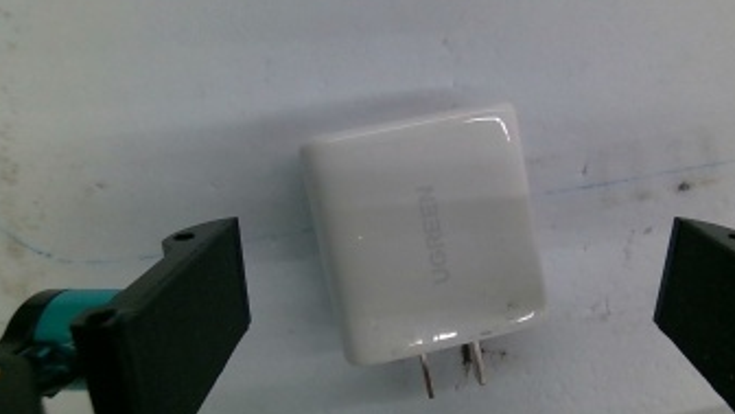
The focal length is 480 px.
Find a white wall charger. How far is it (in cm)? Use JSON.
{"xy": [423, 233], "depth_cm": 9.7}
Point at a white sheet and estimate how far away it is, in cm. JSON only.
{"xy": [622, 71], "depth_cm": 12.7}
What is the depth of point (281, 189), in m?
0.120
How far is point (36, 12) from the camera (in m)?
0.109
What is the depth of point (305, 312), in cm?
12.3
